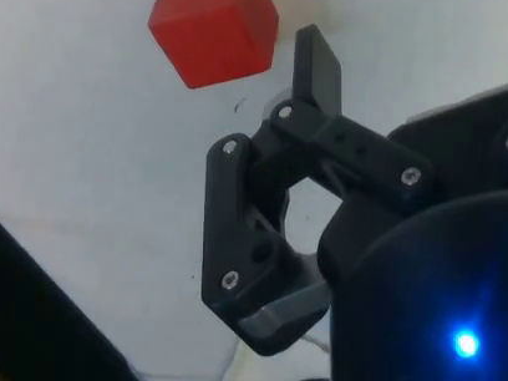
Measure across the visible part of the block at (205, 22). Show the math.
Actual size ≈ 7.0 cm
Opposite edges: (155, 36), (273, 5)
Size in the image = √((273 - 155)² + (36 - 5)²) = 122 px
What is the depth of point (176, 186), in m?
0.559
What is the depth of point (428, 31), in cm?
45.0
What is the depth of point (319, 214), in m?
0.578
